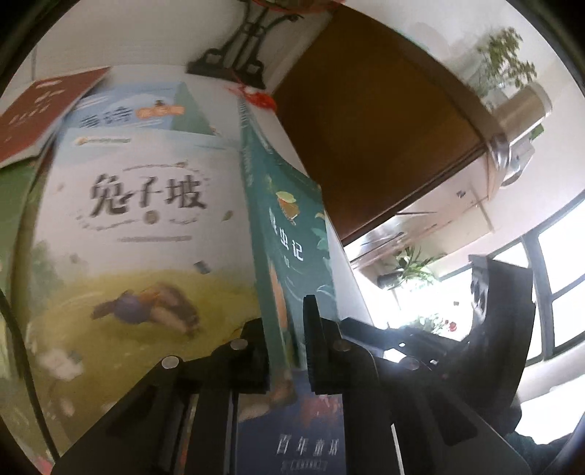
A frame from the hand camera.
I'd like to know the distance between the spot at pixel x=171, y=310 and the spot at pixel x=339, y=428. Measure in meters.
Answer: 0.178m
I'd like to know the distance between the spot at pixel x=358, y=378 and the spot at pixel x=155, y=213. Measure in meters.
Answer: 0.145m
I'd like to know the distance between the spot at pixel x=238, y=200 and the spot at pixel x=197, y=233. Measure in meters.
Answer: 0.050m
